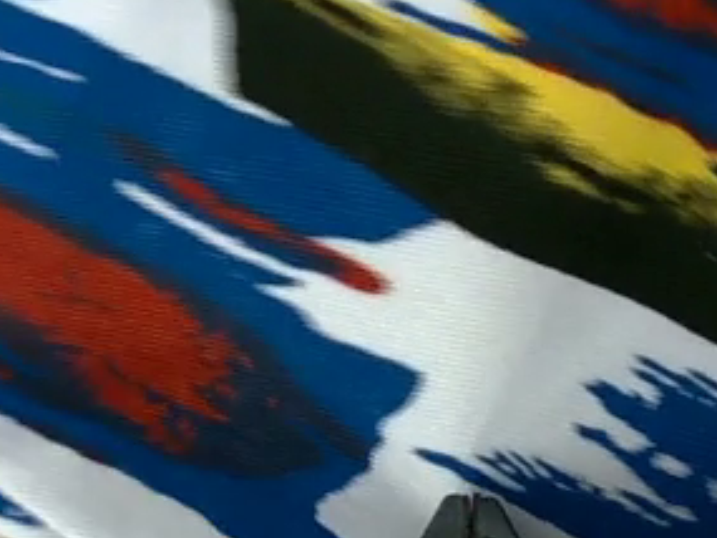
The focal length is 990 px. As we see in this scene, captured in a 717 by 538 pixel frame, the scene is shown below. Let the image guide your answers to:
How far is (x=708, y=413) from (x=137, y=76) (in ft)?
0.34

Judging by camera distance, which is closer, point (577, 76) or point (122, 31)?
point (577, 76)

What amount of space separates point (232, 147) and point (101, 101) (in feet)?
0.08

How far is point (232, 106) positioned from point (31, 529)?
8.5 centimetres

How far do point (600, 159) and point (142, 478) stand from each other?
0.309 ft

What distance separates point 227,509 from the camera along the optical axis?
6.56 inches

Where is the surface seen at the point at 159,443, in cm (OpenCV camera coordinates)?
(-3.3, 3.0, 17.0)

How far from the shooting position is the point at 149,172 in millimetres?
166

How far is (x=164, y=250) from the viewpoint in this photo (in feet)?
0.55

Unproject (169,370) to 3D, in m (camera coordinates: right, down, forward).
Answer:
(-0.031, 0.017, 0.168)

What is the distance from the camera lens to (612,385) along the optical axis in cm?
13.9

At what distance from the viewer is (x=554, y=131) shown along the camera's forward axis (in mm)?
140

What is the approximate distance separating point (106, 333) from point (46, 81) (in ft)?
0.14

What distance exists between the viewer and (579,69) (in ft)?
0.45

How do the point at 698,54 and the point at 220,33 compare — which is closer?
the point at 698,54

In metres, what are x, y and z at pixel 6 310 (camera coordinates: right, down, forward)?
(-0.060, 0.008, 0.179)

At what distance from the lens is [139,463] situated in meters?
0.17

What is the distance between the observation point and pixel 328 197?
15.4cm

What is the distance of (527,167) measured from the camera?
142mm
